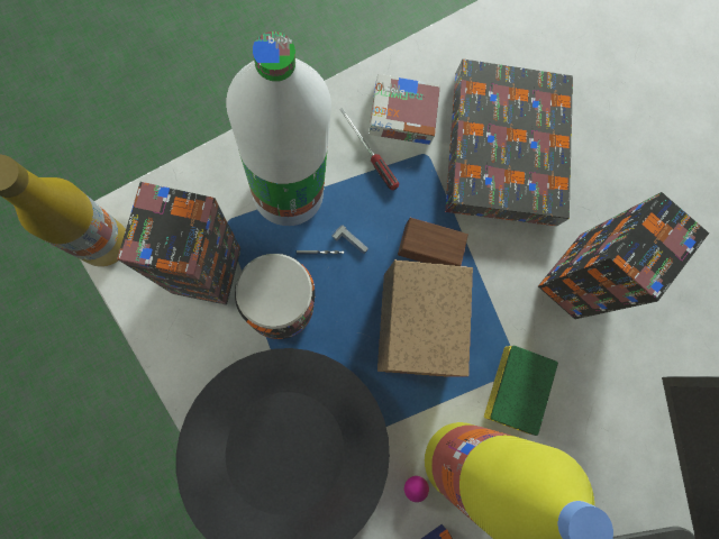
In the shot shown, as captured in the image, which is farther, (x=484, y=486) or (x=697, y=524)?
(x=697, y=524)

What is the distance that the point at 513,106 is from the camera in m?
0.714

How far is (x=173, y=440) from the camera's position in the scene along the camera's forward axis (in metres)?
1.413

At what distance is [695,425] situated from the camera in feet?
1.692

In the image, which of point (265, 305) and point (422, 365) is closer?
point (265, 305)

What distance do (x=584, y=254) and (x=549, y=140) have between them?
167mm

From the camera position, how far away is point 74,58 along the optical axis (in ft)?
5.176

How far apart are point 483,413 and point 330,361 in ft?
0.648

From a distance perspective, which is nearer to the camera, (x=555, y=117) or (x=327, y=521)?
(x=327, y=521)

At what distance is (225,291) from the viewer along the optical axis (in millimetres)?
638

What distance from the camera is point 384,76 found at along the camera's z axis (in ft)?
2.344

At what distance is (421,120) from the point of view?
70.8 centimetres

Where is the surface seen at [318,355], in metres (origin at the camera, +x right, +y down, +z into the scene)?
(-0.047, 0.099, 0.645)

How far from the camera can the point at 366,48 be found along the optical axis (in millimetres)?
1668

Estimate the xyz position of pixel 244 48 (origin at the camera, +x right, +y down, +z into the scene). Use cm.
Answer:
(-33.4, -64.0, 163.1)

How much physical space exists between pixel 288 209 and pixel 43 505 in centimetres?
118.3

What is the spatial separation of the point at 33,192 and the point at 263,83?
0.726 ft
